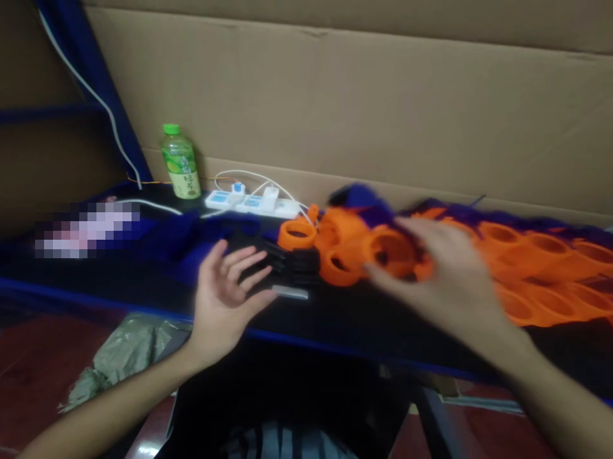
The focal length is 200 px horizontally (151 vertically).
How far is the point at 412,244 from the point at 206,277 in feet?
0.773

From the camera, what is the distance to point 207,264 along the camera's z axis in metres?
0.230

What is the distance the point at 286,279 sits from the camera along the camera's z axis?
1.161ft

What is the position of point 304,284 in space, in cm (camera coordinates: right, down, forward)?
(-0.6, 12.4, 35.6)

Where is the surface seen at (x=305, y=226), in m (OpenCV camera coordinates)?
(-0.003, -0.010, 0.421)

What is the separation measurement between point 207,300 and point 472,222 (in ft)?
1.782

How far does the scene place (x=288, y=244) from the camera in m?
0.408

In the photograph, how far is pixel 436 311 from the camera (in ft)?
0.650

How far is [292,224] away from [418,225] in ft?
0.791

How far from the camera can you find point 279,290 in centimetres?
33.9

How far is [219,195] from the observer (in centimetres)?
47.0

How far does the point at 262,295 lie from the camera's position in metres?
0.200

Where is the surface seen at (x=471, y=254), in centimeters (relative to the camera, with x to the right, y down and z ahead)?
(14.7, 3.0, 20.9)

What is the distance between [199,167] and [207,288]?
0.396m

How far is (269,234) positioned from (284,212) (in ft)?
0.288

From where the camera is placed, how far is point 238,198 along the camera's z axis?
0.468 m

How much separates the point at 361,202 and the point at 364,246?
0.068m

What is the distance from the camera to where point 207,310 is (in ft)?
0.670
